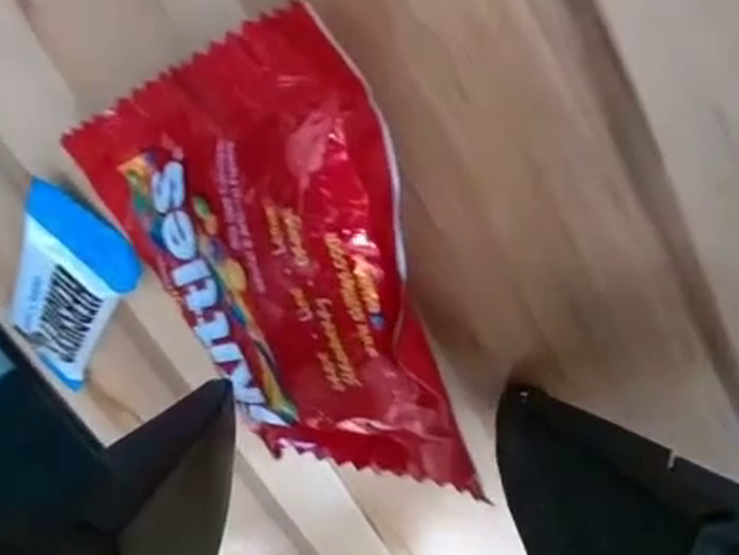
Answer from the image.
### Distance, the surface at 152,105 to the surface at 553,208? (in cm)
6.5 centimeters

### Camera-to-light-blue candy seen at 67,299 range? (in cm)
15.3 centimeters

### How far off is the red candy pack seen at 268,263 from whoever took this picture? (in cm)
9.8 centimeters

